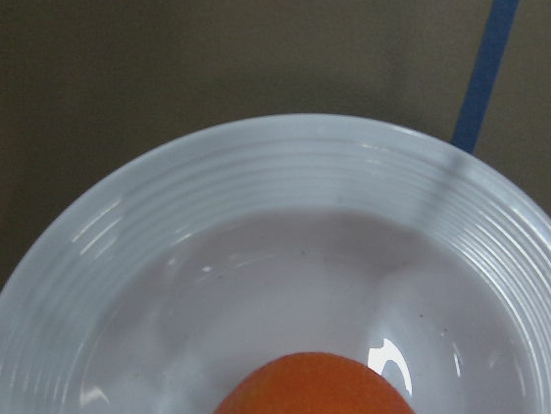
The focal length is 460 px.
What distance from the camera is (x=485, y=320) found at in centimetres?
15.6

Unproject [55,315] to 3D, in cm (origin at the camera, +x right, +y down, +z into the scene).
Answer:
(-6.9, 3.4, 14.2)

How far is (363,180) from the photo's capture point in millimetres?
144

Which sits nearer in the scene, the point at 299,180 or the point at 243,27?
the point at 299,180

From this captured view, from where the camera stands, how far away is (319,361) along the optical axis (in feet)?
0.458

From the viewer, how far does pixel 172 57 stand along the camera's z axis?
0.169m

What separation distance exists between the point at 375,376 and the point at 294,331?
0.037 metres

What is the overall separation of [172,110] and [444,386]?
145 millimetres

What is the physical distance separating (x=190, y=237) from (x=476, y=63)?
0.126 metres

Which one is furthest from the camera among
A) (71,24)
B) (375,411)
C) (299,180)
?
(71,24)

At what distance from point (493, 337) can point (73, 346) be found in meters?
0.142

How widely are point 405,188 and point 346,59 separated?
0.194 feet

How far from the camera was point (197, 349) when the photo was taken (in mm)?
171

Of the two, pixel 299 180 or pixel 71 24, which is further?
pixel 71 24

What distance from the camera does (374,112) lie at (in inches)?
6.88

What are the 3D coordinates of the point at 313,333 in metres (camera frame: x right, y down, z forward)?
(0.014, 0.048, 0.171)

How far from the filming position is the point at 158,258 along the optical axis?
0.149 m

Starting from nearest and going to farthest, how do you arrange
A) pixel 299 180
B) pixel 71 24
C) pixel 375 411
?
pixel 375 411
pixel 299 180
pixel 71 24

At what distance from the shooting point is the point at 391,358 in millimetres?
173

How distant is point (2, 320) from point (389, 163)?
0.127 meters

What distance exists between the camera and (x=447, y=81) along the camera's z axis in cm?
17.6

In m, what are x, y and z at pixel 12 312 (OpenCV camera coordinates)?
(-0.080, 0.032, 0.138)

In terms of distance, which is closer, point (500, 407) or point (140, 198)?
point (140, 198)
